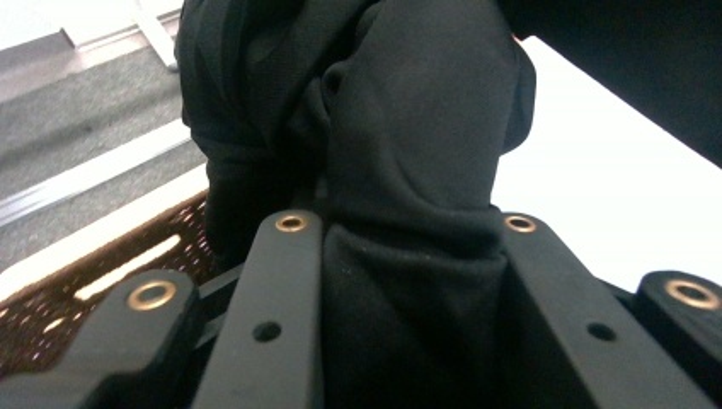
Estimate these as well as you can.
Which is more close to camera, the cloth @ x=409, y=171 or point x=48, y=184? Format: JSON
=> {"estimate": "cloth @ x=409, y=171"}
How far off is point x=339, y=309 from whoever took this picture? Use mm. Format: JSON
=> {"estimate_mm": 71}
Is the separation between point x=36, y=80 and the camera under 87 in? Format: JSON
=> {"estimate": true}
